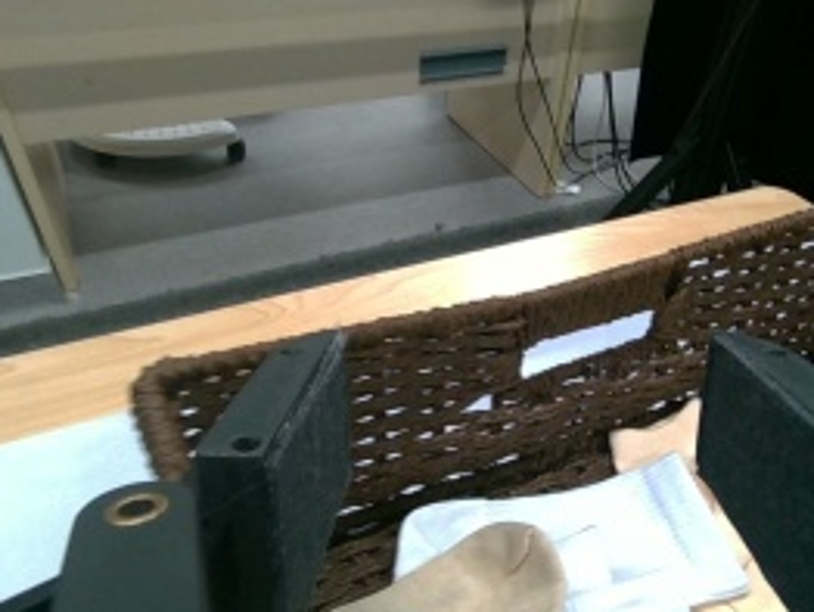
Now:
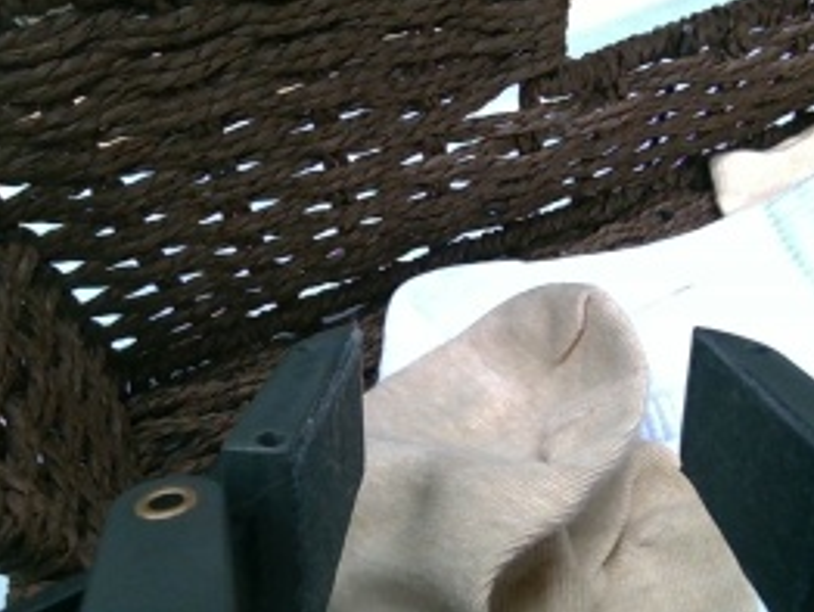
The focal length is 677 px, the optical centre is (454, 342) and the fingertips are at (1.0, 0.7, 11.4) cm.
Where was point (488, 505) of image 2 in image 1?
out of view
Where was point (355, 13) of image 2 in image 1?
[406, 363]
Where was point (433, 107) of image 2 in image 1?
[441, 407]
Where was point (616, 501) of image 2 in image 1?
out of view
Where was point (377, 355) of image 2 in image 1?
[391, 560]
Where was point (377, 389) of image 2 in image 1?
[395, 585]
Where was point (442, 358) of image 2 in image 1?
[437, 565]
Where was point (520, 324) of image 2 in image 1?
[488, 546]
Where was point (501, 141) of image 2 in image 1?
[479, 425]
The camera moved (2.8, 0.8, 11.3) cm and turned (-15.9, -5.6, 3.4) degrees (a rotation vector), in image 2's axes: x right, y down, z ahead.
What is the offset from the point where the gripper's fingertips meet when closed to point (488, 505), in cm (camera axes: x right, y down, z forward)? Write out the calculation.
In image 1: out of view, so can't triangulate
Estimated depth ≈ 11.2 cm
Right of the camera = (x − centre x) × depth / focal length = (488 − 454) × 11.2 / 677 = 0.6 cm
Down from the camera = (y − centre y) × depth / focal length = (505 − 342) × 11.2 / 677 = 2.7 cm
From the fingertips = (right, down, depth) − fingertips = (0.6, 2.7, 11.2) − (1.0, 0.7, 11.4) = (-0.4, 2.0, -0.2) cm
Would closing now pinch that exact spot? no
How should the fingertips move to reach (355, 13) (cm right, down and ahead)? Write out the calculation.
In image 1: (406, 363)
Lens distortion: small
With the camera's turn undone = (406, 363) rotated by (15.9, 5.6, -3.4) degrees = (468, 173)
Shift in y = 173 − 13 = 160 px
Pixels from centre = 173 − 342 = -169 px
Depth = (focal length × move down − pixels from centre × move ahead) / shift = (677 × 0.8 − (-169) × 11.3) / 160 = (541.6 − (-1909.7)) / 160 = 2451.3 / 160 = 15.3 cm
Right of the camera = (x − centre x) × depth / focal length = (355 − 454) × 15.3 / 677 = -2.2 cm
Down from the camera = (y − centre y) × depth / focal length = (13 − 342) × 15.3 / 677 = -7.4 cm
From the fingertips = (right, down, depth) − fingertips = (-2.2, -7.4, 15.3) − (1.0, 0.7, 11.4) = (-3.2, -8.1, 3.9) cm
Would closing now pinch that exact spot? no
